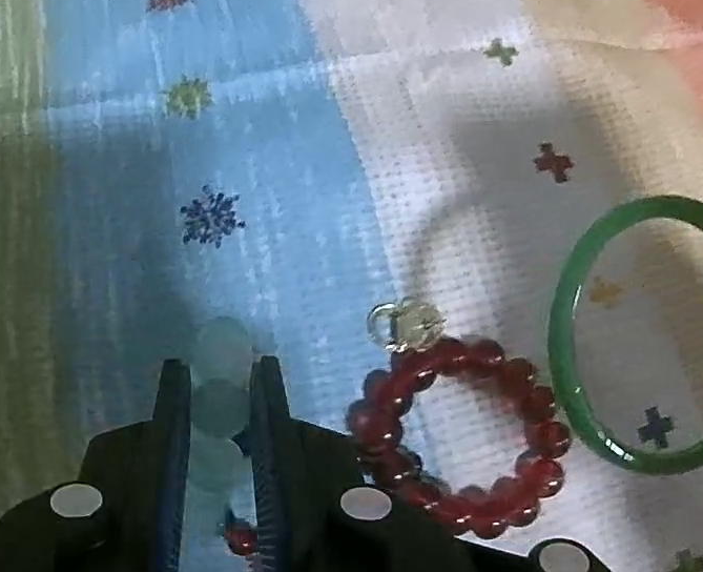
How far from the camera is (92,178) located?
22.2cm

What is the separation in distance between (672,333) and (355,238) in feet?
0.443

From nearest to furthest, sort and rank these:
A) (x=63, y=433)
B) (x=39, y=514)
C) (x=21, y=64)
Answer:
(x=39, y=514) < (x=63, y=433) < (x=21, y=64)

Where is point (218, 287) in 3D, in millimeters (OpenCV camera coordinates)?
(-45, 1, 216)

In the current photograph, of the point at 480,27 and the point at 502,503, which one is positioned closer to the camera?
the point at 502,503

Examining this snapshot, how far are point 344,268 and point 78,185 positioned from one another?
102 millimetres

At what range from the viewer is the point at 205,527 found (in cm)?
18.4

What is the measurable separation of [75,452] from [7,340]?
4.5 cm

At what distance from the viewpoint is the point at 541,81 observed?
10.87 inches

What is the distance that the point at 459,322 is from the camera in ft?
0.740

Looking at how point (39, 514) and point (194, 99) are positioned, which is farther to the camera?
point (194, 99)

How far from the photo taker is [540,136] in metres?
0.263

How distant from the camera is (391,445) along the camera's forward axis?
0.673 feet

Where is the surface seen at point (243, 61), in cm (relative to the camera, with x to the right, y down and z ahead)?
(-4.3, -9.3, 25.4)

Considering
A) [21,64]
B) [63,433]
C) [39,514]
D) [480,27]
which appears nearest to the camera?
[39,514]

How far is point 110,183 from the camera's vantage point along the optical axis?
223mm

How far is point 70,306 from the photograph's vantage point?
202 mm

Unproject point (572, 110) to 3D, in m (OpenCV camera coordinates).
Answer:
(0.102, -0.075, 0.273)

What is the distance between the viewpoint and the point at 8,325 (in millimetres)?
194

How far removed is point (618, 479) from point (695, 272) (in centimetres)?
9.8

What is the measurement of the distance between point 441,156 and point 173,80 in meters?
0.112

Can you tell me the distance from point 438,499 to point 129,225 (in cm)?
14.2

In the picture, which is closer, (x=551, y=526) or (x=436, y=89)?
(x=551, y=526)
